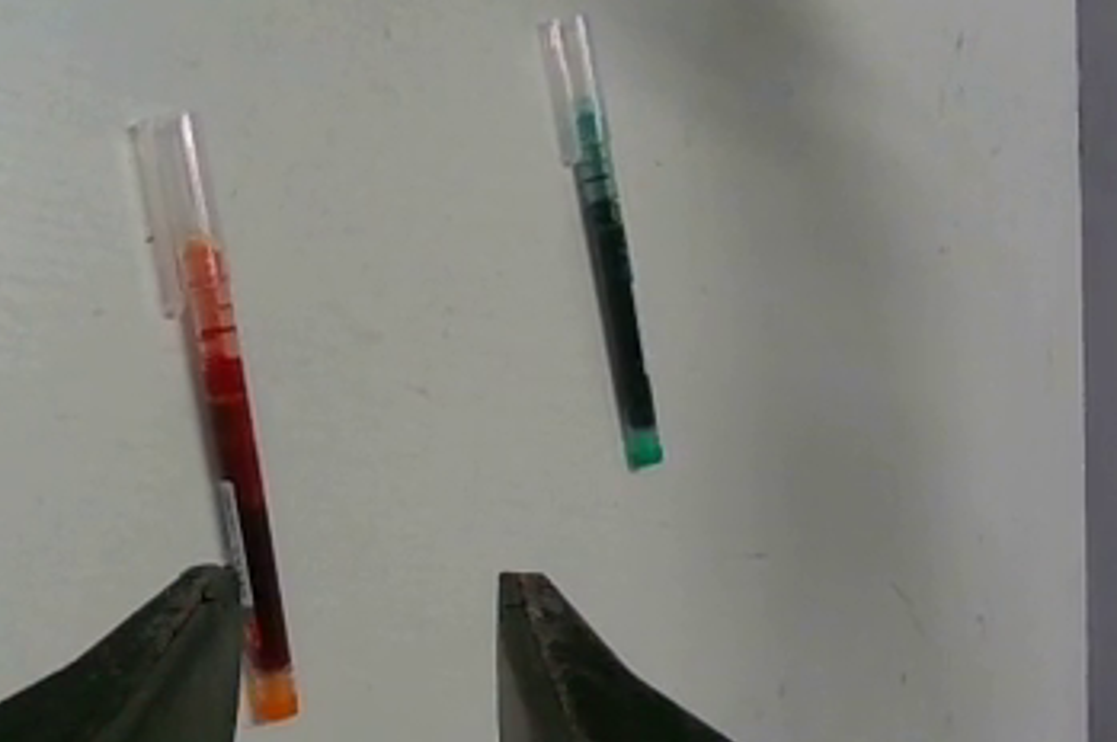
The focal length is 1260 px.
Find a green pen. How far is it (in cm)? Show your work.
Position in the image: (606, 289)
Edge pixels: (561, 22), (644, 468)
Apparent size = sqrt((644 - 561)^2 + (468 - 22)^2) = 454 px
Real size: about 14.1 cm
Distance = focal length * real size / apparent size = 1260 * 14.1 / 454 = 39.1 cm
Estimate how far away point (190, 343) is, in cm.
28.8
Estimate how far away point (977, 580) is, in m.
0.592
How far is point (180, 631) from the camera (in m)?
0.117
